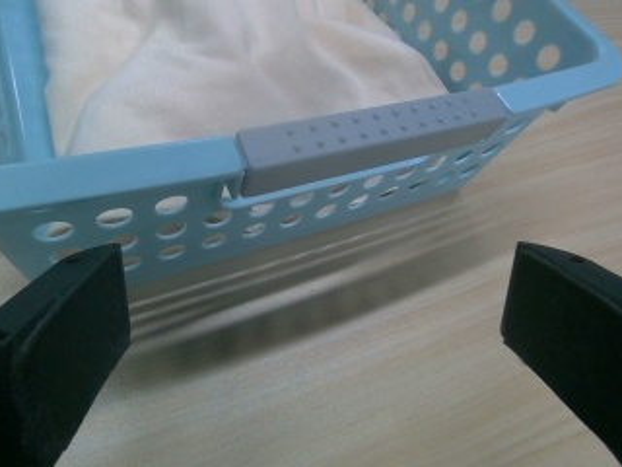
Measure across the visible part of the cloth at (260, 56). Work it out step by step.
True size ≈ 16.3 cm
Edges: (49, 78), (401, 42)
Apparent size = sqrt((401 - 49)^2 + (78 - 42)^2) = 354 px
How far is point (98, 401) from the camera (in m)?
0.139
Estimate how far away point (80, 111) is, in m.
0.176
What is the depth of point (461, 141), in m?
0.120
